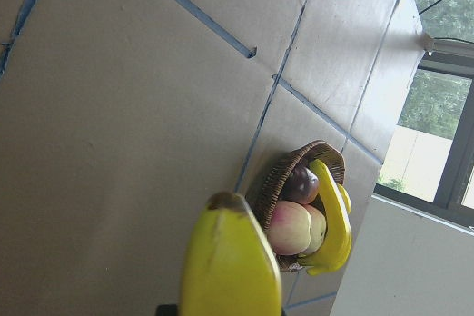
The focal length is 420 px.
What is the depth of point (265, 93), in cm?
60.2
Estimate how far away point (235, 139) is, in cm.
56.9
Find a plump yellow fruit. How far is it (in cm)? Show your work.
Position in the image: (232, 280)
Edges: (186, 255), (272, 255)
Apparent size = 272 - 186 = 86 px
Physical size ~ 5.6 cm
Depth = focal length * physical size / apparent size = 420 * 5.6 / 86 = 27.3 cm
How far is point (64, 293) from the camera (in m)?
0.400
